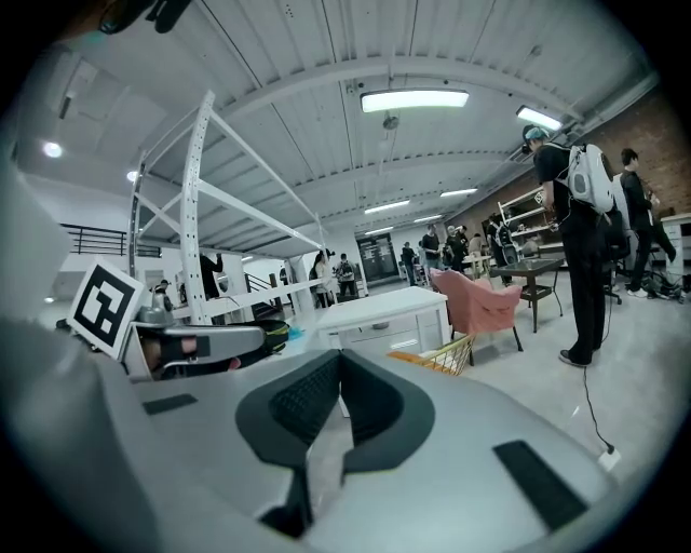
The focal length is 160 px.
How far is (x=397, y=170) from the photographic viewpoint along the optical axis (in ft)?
8.777

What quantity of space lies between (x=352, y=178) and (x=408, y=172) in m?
1.397

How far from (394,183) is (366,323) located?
373.6 cm

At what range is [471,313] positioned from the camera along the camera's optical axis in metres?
1.082

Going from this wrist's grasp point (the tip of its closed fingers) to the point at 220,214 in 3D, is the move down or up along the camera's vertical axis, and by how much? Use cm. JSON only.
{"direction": "up", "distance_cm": 33.7}

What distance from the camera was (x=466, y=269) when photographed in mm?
3764

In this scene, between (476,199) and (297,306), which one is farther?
(476,199)

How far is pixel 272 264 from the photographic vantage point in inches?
204.81

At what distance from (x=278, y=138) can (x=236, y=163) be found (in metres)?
1.373

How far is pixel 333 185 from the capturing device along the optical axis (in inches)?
110.76

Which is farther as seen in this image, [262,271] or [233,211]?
[262,271]

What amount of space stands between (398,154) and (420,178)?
1310 mm

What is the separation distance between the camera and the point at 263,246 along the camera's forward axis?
4.522 feet

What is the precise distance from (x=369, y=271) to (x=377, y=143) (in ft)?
12.536

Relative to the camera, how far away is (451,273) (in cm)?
111.1

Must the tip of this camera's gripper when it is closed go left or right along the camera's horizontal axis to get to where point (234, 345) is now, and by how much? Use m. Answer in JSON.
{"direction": "left", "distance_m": 0.100}

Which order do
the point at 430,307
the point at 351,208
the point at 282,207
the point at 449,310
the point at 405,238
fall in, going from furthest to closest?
the point at 405,238 > the point at 351,208 > the point at 282,207 > the point at 449,310 > the point at 430,307

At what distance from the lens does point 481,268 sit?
334.6cm

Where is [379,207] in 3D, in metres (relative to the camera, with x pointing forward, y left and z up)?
(4.007, -0.913, 1.684)

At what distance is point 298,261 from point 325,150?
5.756 ft

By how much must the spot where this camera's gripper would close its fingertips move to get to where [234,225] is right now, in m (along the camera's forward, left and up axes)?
(0.719, 0.628, 0.330)

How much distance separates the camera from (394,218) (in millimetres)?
5177

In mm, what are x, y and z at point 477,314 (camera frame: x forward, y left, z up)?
(1066, -1063, -334)

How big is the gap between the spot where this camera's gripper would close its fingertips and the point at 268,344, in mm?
890

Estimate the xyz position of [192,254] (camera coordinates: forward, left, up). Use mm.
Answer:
(374, 442, 54)

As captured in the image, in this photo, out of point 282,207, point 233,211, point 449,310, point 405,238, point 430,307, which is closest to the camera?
point 233,211

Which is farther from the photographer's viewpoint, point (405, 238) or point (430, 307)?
point (405, 238)
